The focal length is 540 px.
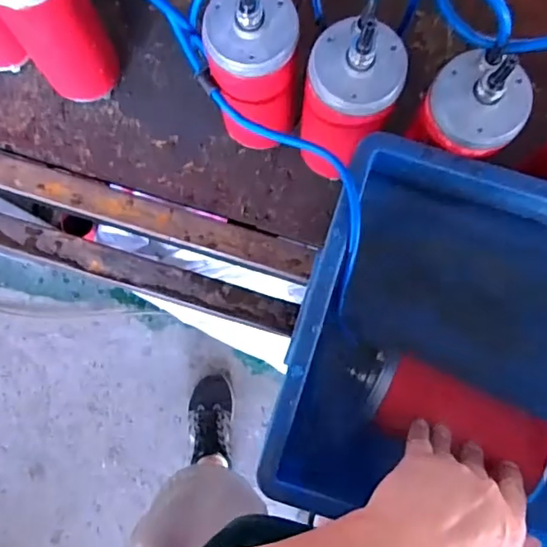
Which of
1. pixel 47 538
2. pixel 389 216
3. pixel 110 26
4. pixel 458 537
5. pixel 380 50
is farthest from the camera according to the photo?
pixel 47 538

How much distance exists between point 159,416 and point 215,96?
101.5cm

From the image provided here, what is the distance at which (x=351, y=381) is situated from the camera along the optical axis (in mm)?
489

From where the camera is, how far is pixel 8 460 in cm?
131.0

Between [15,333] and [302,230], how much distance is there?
102.7 centimetres

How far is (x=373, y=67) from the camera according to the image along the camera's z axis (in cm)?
41.7

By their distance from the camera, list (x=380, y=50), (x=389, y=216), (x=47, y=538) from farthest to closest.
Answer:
(x=47, y=538) → (x=389, y=216) → (x=380, y=50)

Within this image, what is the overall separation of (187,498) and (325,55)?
1.764 ft

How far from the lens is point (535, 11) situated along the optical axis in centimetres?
60.3

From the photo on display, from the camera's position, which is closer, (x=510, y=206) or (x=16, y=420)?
(x=510, y=206)

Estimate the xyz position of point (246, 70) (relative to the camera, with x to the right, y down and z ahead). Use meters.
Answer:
(-0.021, -0.155, 0.425)

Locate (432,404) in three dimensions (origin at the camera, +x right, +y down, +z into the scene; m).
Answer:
(0.139, 0.116, 0.471)

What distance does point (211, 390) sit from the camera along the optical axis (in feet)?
4.345

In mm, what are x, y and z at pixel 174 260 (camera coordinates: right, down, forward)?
(-221, -26, 1212)

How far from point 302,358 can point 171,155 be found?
290 mm

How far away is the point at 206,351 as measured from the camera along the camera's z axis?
1.323 m

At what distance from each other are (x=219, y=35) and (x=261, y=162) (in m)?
0.178

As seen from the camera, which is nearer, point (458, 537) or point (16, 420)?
point (458, 537)

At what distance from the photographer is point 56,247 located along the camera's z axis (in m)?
0.574

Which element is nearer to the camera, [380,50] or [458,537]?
[458,537]

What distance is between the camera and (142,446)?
4.292 ft

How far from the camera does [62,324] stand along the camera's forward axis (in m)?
1.341

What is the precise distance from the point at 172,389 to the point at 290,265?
0.844 m
